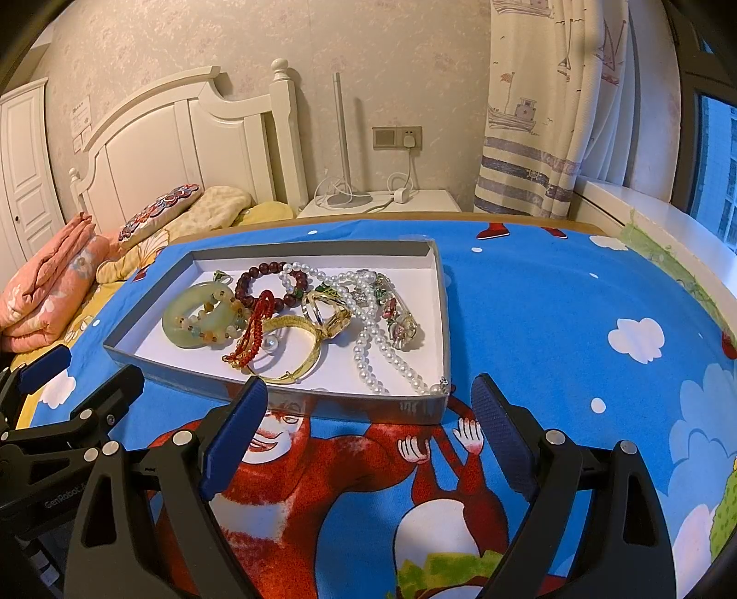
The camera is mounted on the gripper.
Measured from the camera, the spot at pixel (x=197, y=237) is four hundred twenty-eight millimetres away.
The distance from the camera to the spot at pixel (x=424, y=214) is four hundred seven millimetres.
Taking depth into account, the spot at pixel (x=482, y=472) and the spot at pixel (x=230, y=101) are one thousand two hundred forty millimetres apart.
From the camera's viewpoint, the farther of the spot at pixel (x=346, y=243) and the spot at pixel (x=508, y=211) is the spot at pixel (x=508, y=211).
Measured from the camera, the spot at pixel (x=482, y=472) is one hundred twenty-five millimetres away.
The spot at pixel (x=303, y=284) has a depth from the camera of two hundred fifty-nine millimetres.
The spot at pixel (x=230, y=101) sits seven hundred eighty millimetres from the camera.
